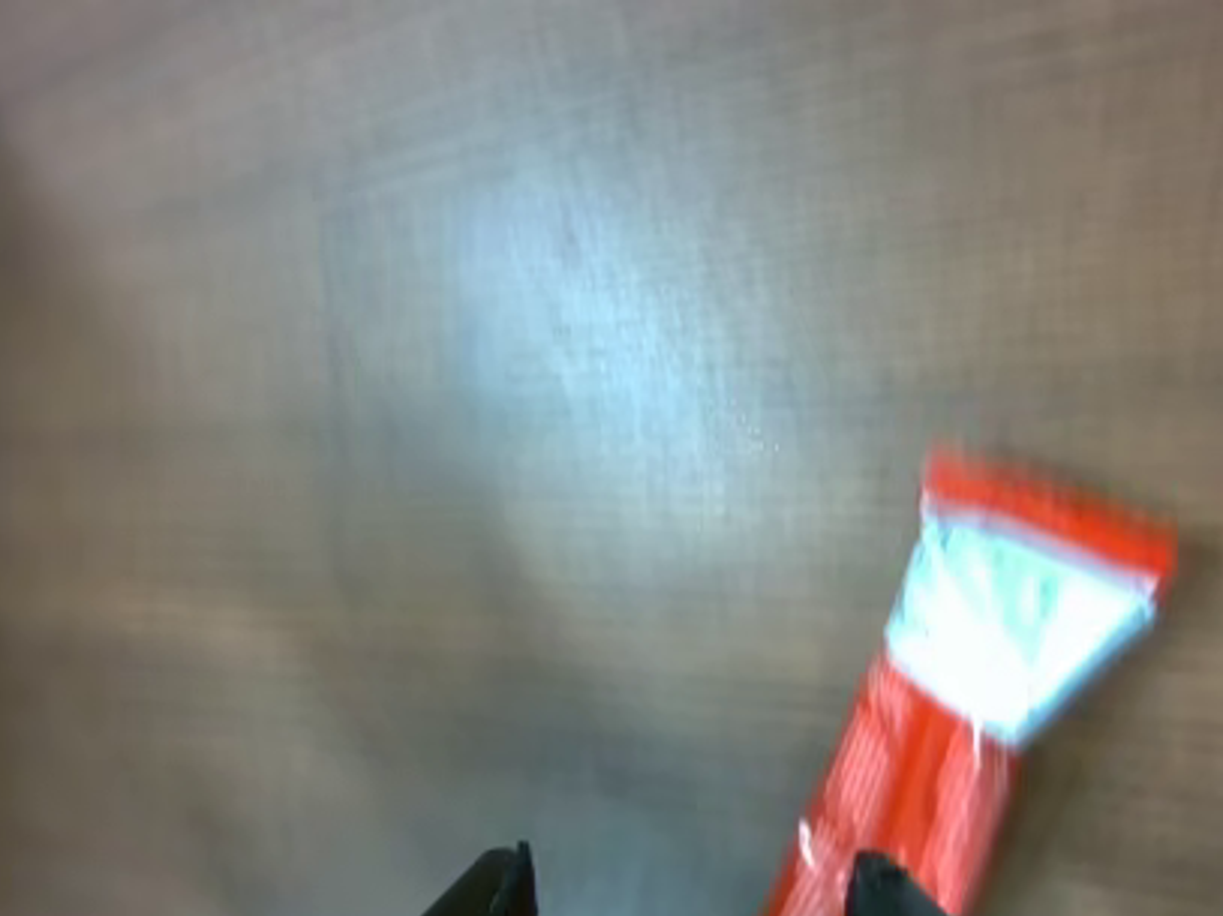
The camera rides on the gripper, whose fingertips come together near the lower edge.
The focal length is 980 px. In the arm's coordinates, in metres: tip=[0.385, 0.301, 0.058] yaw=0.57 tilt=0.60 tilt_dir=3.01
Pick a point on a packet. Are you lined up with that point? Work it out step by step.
Packet: at (975, 722)
Where the gripper would land if lowered vertically: (869, 751)
Offset right in the picture ≈ 0.015 m
Offset up in the picture ≈ 0.006 m
Picture right, in the arm's axes = (cos(yaw), sin(yaw)) = (cos(0.57), sin(0.57)) = (0.842, 0.540)
Picture up, in the arm's axes = (-sin(yaw), cos(yaw)) = (-0.540, 0.842)
Move = offset right × picture right + offset up × picture up = 0.015 × (0.842, 0.540) + 0.006 × (-0.540, 0.842) = (0.009, 0.013) m
Goal = tip + move = (0.385, 0.301) + (0.009, 0.013) = (0.394, 0.314) m
Length of the move = √(0.009² + 0.013²) = 0.016 m
Lined up (within 0.02 m)? 0.016 < 0.02, so yes
